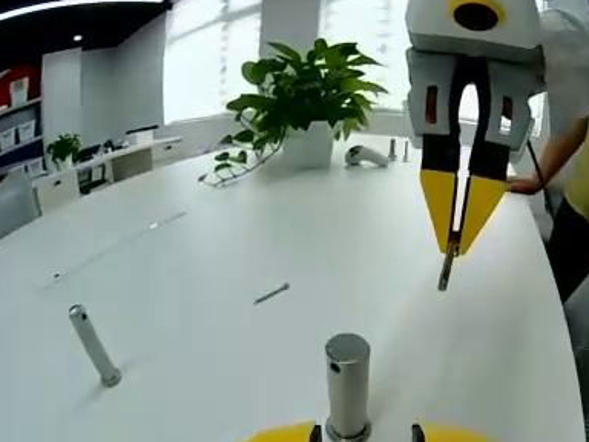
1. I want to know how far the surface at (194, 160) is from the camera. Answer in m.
It's roughly 1.233 m from the lens.
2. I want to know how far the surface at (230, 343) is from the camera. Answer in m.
It's roughly 0.232 m from the lens.
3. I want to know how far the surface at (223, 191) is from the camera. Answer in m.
It's roughly 0.696 m from the lens.
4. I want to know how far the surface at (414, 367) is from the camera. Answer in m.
It's roughly 0.189 m from the lens.
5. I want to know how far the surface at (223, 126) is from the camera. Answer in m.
It's roughly 3.323 m from the lens.
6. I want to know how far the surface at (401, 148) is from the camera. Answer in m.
It's roughly 1.230 m from the lens.
